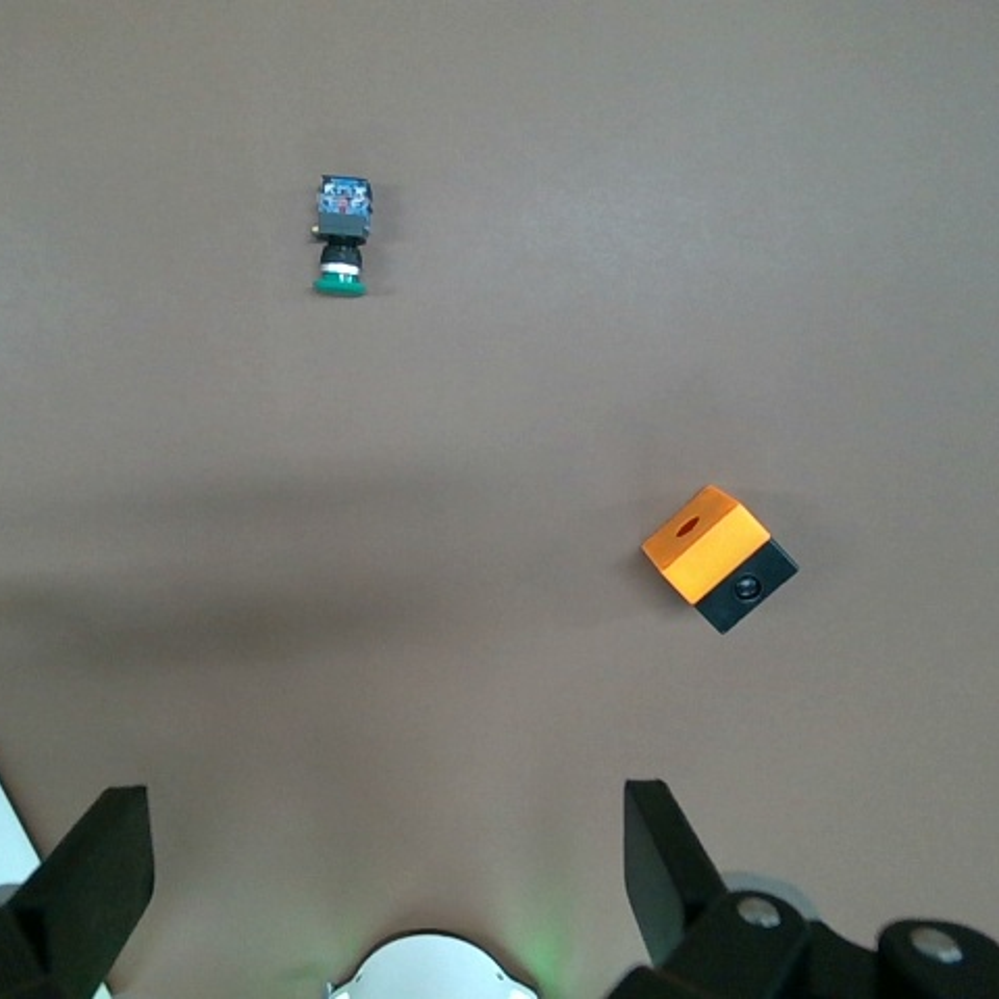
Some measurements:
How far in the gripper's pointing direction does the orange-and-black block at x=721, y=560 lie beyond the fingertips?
0.39 m
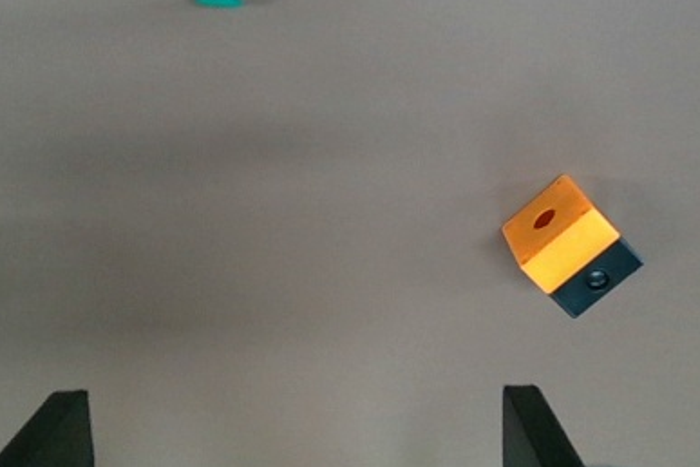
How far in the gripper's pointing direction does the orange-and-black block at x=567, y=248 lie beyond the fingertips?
0.36 m
